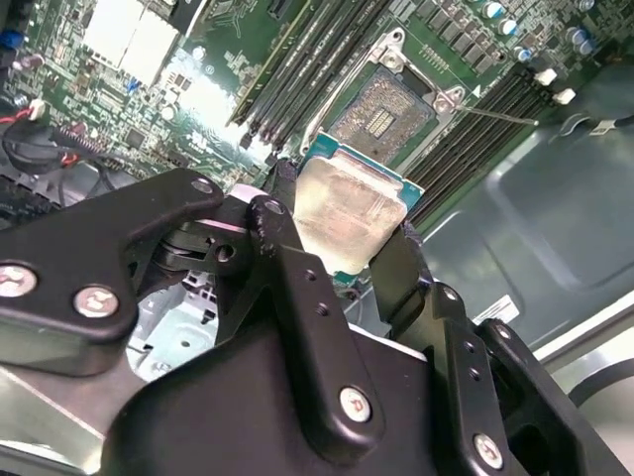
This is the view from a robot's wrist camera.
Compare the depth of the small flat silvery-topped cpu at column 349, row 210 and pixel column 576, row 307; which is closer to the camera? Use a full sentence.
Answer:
Comparing the small flat silvery-topped cpu at column 349, row 210 with pixel column 576, row 307, the nearer to the camera is the small flat silvery-topped cpu at column 349, row 210.
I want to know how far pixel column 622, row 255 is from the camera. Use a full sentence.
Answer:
The distance between the lens and pixel column 622, row 255 is 18.3cm.
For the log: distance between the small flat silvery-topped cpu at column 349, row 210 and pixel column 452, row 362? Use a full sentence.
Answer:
The estimated distance from pixel column 452, row 362 to the small flat silvery-topped cpu at column 349, row 210 is 7.1cm.
